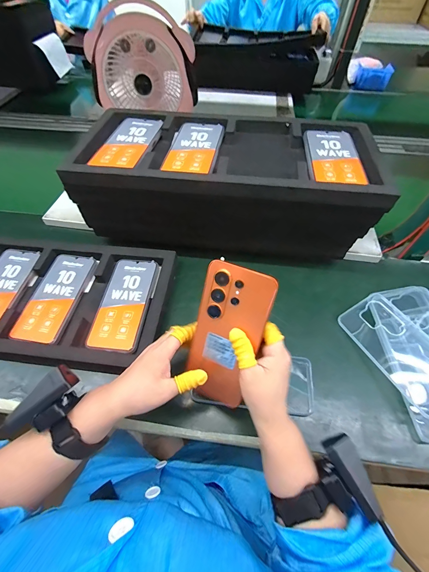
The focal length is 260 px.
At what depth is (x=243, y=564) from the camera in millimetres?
207

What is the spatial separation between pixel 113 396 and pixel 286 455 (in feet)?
0.634

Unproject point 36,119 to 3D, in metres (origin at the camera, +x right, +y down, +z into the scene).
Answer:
(-0.657, -0.613, 0.961)

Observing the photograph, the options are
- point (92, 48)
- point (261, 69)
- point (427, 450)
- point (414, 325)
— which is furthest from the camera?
point (261, 69)

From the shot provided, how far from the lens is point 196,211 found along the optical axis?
0.433 metres

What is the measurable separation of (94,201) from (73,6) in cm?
172.9

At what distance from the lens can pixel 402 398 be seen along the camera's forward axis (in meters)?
0.375

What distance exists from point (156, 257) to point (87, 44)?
0.564 metres

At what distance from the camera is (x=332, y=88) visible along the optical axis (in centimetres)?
107.9

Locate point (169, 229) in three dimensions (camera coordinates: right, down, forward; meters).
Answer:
(-0.085, -0.106, 0.490)

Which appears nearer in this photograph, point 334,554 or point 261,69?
point 334,554

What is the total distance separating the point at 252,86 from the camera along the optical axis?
3.204ft

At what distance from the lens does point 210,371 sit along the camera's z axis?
0.318 m

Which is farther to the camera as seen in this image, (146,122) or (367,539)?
(146,122)

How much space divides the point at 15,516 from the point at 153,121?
1.915 ft

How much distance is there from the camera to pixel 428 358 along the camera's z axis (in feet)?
1.253

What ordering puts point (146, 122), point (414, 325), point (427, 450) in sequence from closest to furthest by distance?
1. point (427, 450)
2. point (414, 325)
3. point (146, 122)

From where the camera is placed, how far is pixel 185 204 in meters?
0.418

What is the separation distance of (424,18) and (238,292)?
250.2 cm

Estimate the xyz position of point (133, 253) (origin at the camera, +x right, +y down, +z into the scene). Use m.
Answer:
(-0.152, -0.061, 0.487)

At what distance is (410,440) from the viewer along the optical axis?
34.3cm

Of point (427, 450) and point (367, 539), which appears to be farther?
point (427, 450)

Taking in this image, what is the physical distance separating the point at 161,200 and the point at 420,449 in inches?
19.81
